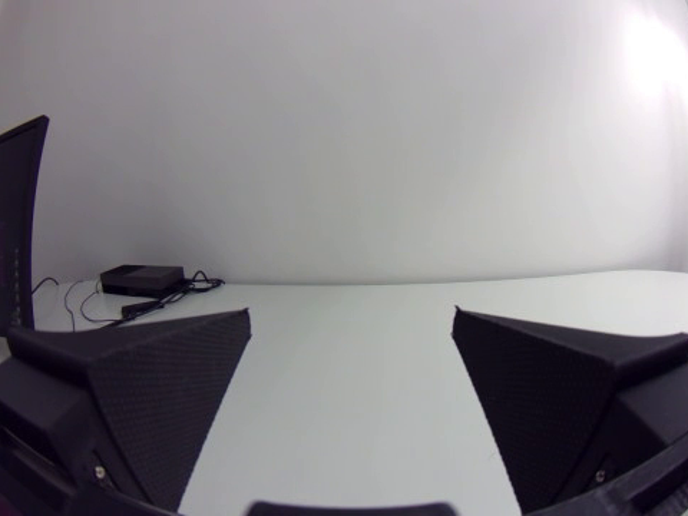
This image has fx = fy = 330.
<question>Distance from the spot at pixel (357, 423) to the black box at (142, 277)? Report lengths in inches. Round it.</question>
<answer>~26 inches</answer>
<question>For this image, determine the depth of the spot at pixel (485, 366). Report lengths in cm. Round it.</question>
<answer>~8 centimeters</answer>
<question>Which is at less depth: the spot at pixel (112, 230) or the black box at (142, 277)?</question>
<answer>the black box at (142, 277)</answer>
